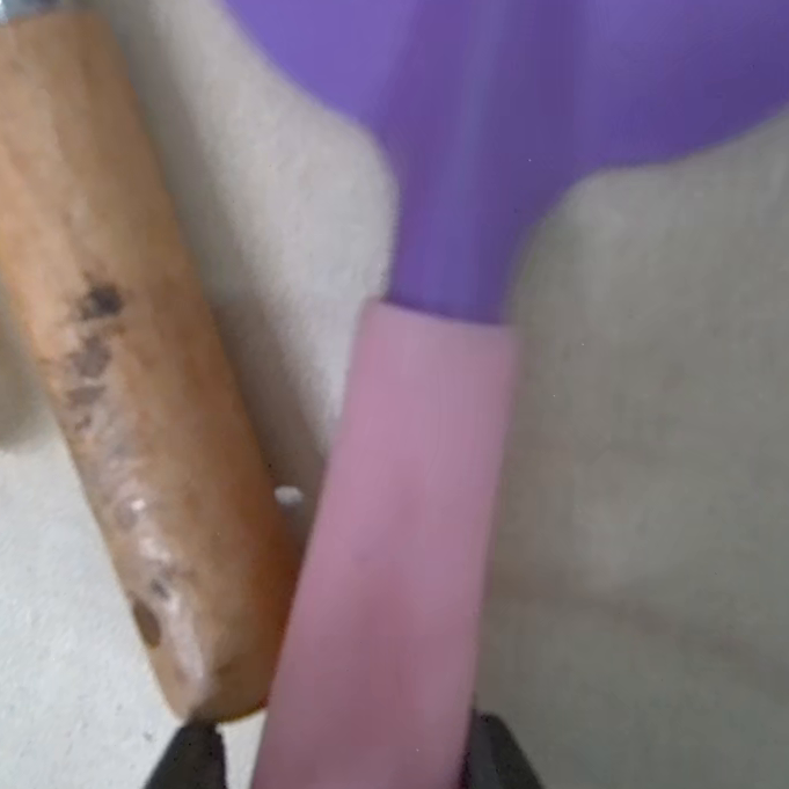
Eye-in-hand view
If the photo were rotated 360 degrees, which side would the wooden handle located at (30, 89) end up on, left or right?
Answer:
left
Is the strip of image to the left of the wooden handle wider than the strip to its right?
Answer:
no
